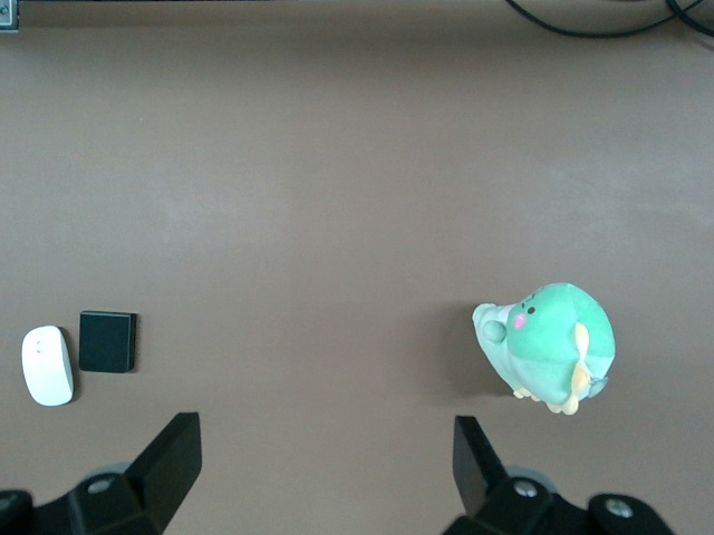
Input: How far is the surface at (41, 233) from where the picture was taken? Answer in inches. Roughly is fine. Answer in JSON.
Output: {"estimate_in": 24}
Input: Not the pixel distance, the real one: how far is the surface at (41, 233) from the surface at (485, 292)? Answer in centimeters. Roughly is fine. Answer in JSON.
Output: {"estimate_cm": 64}
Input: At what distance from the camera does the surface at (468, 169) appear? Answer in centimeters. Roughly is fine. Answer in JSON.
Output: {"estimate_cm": 60}
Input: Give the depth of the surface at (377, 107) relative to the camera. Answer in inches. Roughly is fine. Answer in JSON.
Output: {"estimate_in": 24}
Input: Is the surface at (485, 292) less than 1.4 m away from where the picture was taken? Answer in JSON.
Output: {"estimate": true}
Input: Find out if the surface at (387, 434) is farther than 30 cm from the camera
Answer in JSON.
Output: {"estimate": true}
